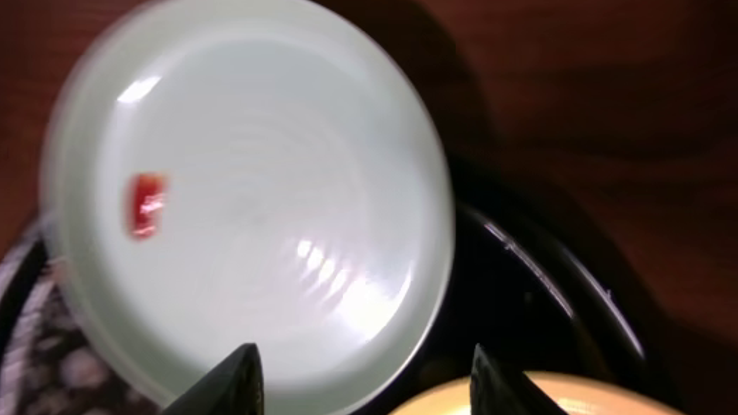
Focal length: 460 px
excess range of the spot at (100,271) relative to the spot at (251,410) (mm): 138
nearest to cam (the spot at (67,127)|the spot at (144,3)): spot at (67,127)
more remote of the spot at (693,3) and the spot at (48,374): spot at (48,374)
